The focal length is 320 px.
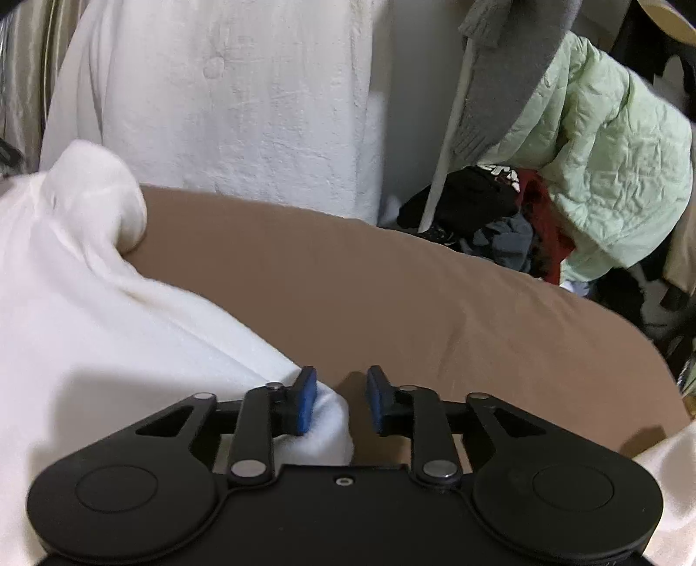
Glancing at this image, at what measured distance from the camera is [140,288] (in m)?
0.14

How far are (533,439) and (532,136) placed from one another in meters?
0.62

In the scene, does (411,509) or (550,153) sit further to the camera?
(550,153)

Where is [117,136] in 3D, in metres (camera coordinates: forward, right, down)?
(0.459, -0.427, -0.315)

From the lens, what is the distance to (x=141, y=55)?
1.309 feet

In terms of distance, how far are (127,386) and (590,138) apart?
69.3cm

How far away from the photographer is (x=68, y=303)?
0.12m

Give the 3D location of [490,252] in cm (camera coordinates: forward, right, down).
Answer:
(54.7, 27.0, -9.0)

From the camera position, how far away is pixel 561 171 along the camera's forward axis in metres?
0.48

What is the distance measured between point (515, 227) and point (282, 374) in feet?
1.81

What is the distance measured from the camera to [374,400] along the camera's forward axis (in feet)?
0.36

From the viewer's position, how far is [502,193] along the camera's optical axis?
0.56m

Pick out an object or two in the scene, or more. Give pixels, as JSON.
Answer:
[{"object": "grey garment", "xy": [513, 65]}, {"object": "pale green puffer jacket", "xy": [600, 153]}, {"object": "large white fabric", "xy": [239, 109]}]

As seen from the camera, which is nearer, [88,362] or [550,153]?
[88,362]

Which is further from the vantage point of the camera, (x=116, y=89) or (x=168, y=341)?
(x=116, y=89)

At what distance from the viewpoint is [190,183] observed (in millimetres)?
530

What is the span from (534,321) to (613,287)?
2.394ft

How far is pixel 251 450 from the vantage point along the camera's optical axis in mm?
65
